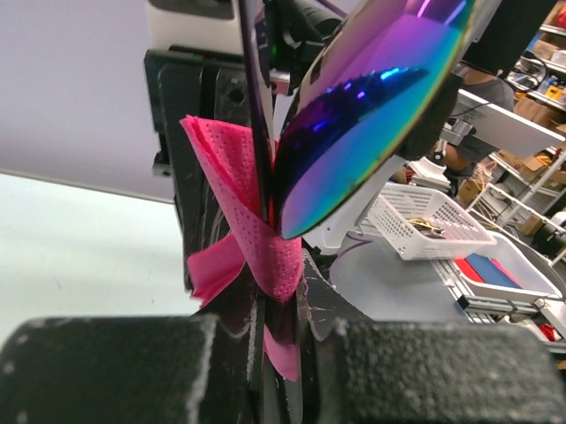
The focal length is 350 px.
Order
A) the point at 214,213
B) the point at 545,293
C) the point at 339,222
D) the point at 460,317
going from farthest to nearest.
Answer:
the point at 545,293 > the point at 460,317 > the point at 339,222 > the point at 214,213

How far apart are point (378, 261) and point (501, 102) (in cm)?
58.2

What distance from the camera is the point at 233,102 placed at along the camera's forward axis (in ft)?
0.61

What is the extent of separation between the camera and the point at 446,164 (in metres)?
1.51

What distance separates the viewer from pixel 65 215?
0.63 metres

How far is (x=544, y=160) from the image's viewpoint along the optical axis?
3681 millimetres

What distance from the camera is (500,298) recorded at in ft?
3.19

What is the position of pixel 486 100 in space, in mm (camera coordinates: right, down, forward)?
(570, -325, 972)

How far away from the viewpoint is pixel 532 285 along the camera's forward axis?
1185mm

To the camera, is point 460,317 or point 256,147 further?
point 460,317

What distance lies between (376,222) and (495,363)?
3.273ft

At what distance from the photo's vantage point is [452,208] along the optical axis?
1.16m

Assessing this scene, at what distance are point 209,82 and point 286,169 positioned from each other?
124mm

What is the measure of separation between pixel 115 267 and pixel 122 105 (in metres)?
0.34

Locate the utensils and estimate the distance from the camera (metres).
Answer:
[355,115], 0.069 metres

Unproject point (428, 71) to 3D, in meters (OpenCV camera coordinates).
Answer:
(0.025, -0.026, 0.061)

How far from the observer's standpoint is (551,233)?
3424 millimetres

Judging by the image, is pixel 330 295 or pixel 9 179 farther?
pixel 9 179
